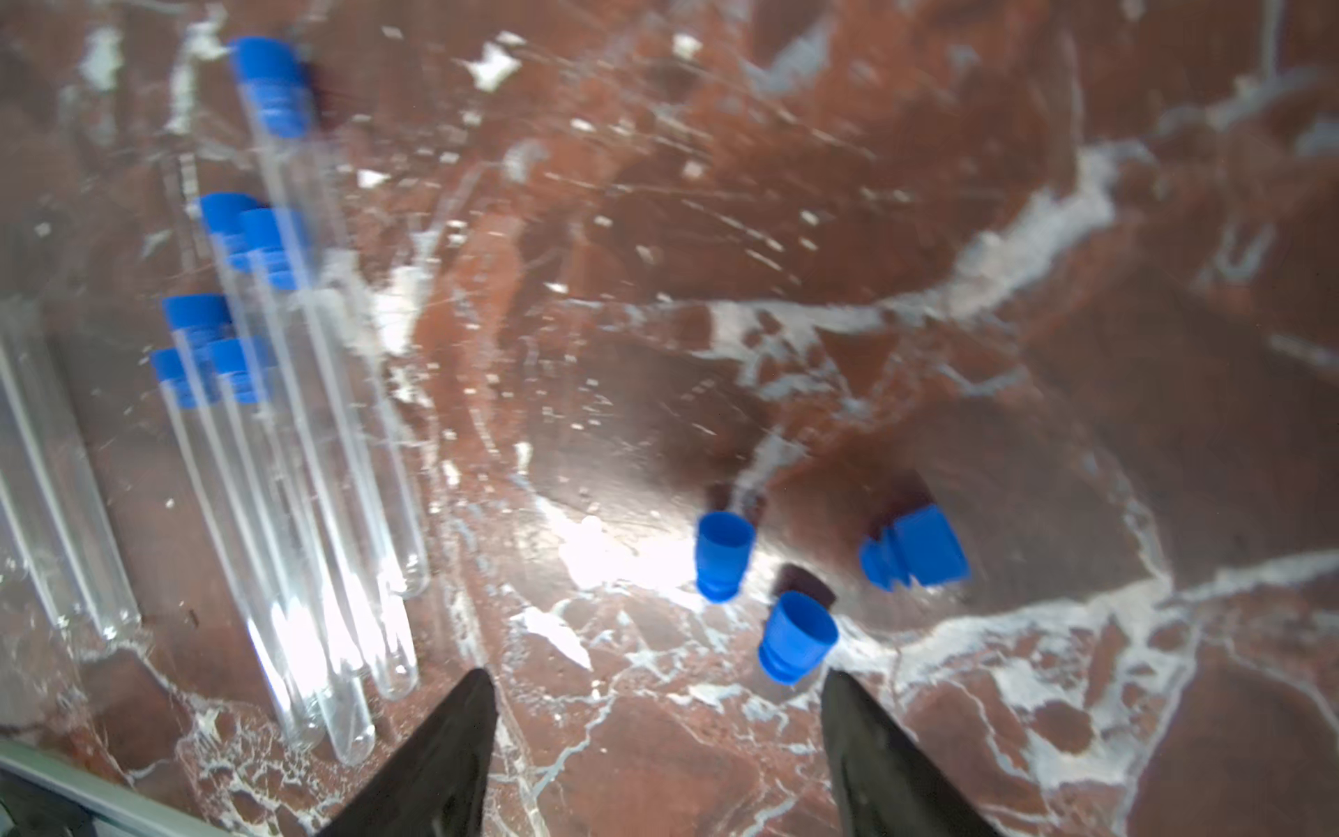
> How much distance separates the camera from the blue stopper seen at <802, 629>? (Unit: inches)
Estimated at 4.6 in.
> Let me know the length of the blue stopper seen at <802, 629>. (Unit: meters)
Estimated 0.023 m.
